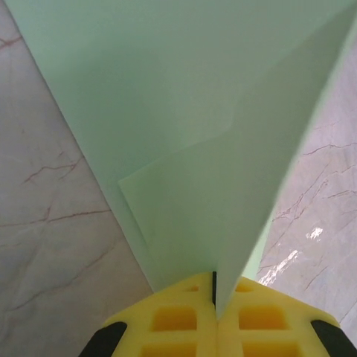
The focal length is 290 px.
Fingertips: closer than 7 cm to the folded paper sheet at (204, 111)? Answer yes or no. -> Yes.
